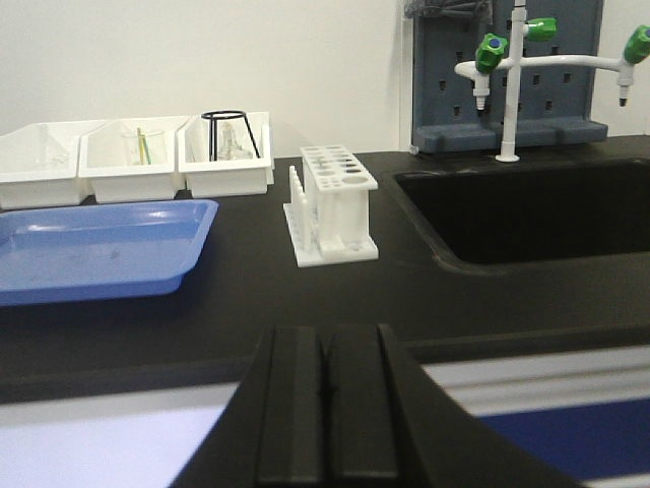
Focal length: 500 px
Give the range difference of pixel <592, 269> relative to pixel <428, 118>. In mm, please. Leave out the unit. -545
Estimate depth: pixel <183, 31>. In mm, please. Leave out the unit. 1026
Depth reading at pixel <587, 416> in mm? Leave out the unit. 519
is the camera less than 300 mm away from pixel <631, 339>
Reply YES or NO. NO
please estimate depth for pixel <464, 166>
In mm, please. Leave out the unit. 994
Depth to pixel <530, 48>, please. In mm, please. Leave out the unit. 1075
